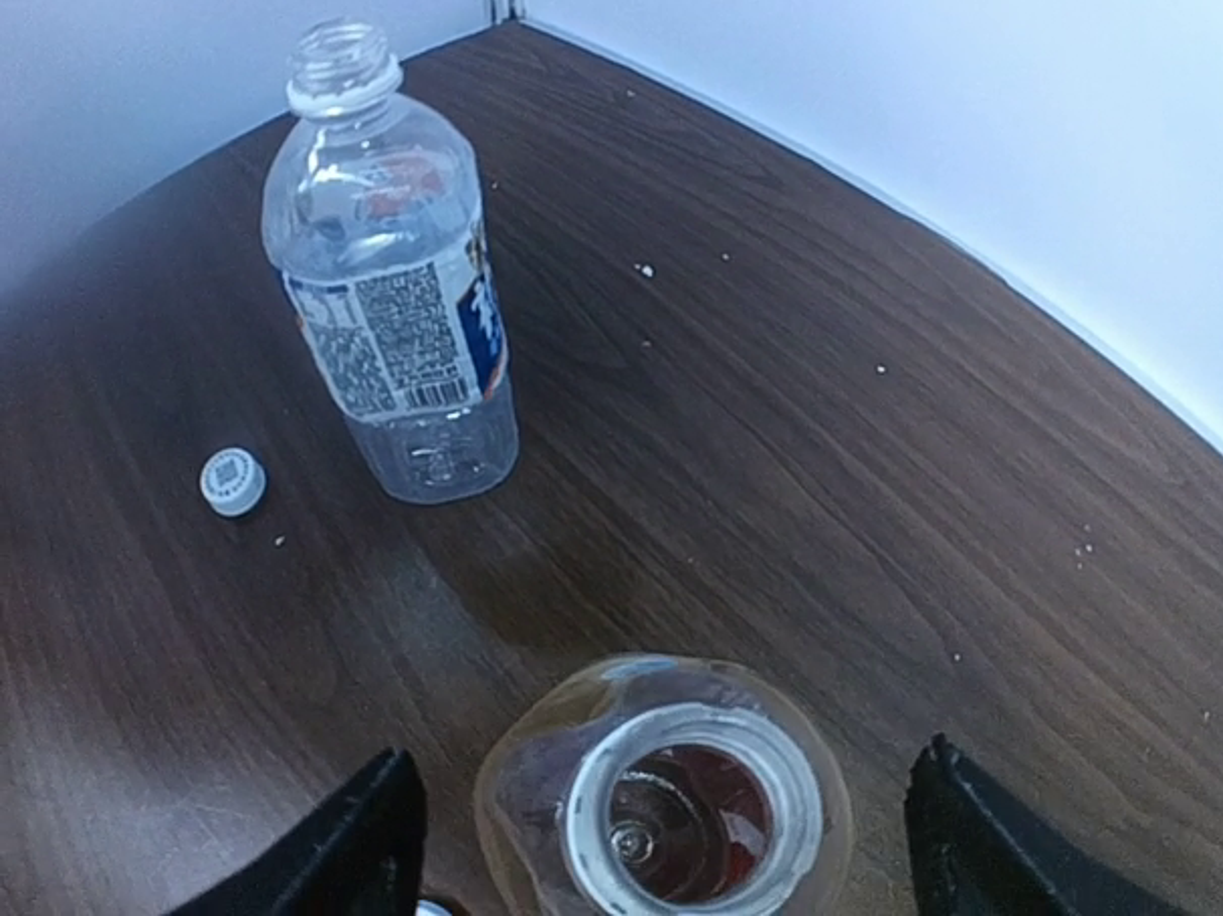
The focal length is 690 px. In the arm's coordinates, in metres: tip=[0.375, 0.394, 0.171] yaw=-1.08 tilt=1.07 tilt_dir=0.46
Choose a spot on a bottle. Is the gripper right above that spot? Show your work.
Bottle: at (374, 220)
Spot straight below the gripper: (666, 794)
Gap right in the image ≈ -0.077 m
Gap up in the image ≈ 0.134 m
Image right, in the arm's axes = (cos(yaw), sin(yaw)) = (cos(-1.08), sin(-1.08)) = (0.471, -0.882)
Image up, in the arm's axes = (-sin(yaw), cos(yaw)) = (0.882, 0.471)
Move = gap right × image right + gap up × image up = -0.077 × (0.471, -0.882) + 0.134 × (0.882, 0.471) = (0.082, 0.131) m
New position = tip + move = (0.375, 0.394) + (0.082, 0.131) = (0.457, 0.525) m
Distance to move = √(0.082² + 0.131²) = 0.155 m
Lined up (within 0.02 m)? 0.155 ≥ 0.02, so no
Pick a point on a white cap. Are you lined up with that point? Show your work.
White cap: at (231, 473)
Spot straight below the gripper: (666, 794)
Gap right in the image ≈ -0.190 m
Gap up in the image ≈ 0.139 m
Image right, in the arm's axes = (cos(yaw), sin(yaw)) = (cos(-1.08), sin(-1.08)) = (0.471, -0.882)
Image up, in the arm's axes = (-sin(yaw), cos(yaw)) = (0.882, 0.471)
Move = gap right × image right + gap up × image up = -0.190 × (0.471, -0.882) + 0.139 × (0.882, 0.471) = (0.033, 0.233) m
New position = tip + move = (0.375, 0.394) + (0.033, 0.233) = (0.408, 0.627) m
Distance to move = √(0.033² + 0.233²) = 0.235 m
Lined up (within 0.02 m)? 0.235 ≥ 0.02, so no
